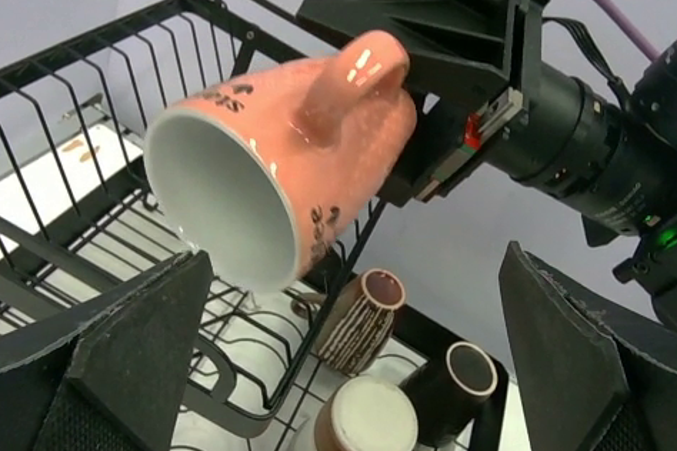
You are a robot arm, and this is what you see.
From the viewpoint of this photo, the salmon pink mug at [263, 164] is 15.2 cm away.
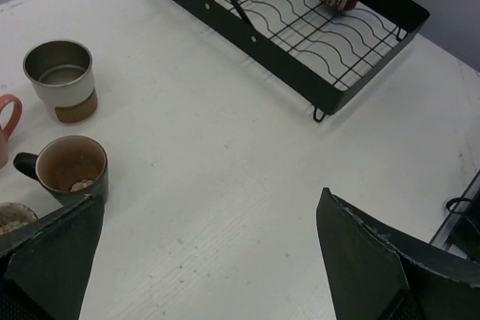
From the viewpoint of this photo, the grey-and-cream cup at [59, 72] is 48.3 cm away.
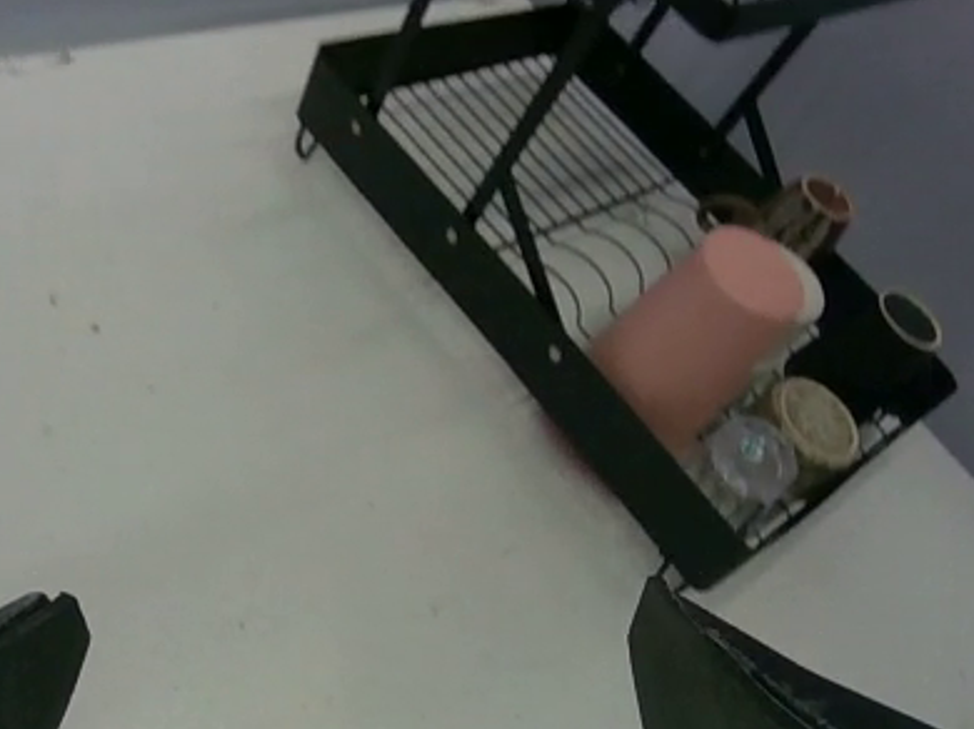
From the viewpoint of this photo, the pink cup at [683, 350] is 50.2 cm away.
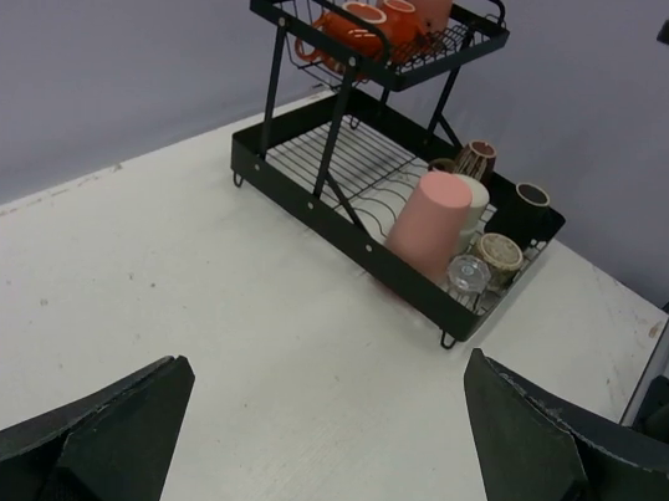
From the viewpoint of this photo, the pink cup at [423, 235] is 53.6 cm away.
